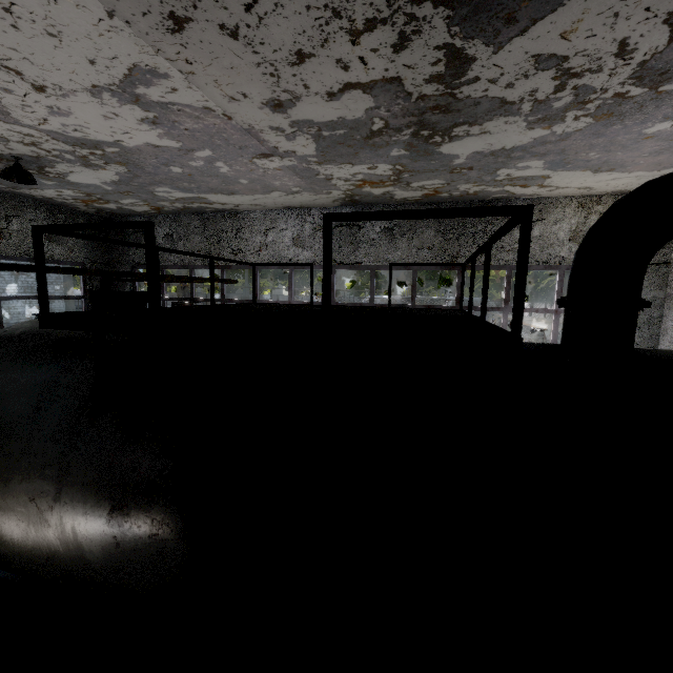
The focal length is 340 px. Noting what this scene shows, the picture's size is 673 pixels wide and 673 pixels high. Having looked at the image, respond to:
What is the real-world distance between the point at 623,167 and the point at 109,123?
975 centimetres

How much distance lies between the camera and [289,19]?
3336 mm

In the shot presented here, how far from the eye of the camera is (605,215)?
10.6 ft

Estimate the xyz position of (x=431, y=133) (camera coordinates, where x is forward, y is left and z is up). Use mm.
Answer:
(5625, -1591, 3401)

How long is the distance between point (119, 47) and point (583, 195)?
10277mm

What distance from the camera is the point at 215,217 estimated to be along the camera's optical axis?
11.8 meters

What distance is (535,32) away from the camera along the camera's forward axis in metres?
3.43

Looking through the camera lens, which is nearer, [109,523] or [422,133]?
[109,523]

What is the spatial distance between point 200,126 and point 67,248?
30.5 feet

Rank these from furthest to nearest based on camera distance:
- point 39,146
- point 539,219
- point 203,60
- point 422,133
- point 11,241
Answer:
point 11,241 > point 539,219 > point 39,146 > point 422,133 > point 203,60

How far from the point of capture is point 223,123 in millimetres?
5461

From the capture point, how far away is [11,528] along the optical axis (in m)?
3.37

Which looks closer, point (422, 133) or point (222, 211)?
point (422, 133)

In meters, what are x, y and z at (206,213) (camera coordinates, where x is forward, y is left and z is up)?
(11.85, 4.57, 4.31)

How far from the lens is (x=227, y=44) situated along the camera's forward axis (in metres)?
3.70

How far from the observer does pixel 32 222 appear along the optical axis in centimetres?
1057

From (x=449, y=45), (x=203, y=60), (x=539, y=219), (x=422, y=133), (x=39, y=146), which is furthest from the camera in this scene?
(x=539, y=219)

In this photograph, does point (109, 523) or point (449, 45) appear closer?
point (109, 523)

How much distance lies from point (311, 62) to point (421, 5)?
4.46 feet

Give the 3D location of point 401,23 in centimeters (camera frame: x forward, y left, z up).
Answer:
(336, -65, 312)

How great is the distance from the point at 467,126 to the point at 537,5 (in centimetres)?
230

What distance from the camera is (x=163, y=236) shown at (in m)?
12.4

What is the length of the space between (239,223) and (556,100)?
31.0 ft
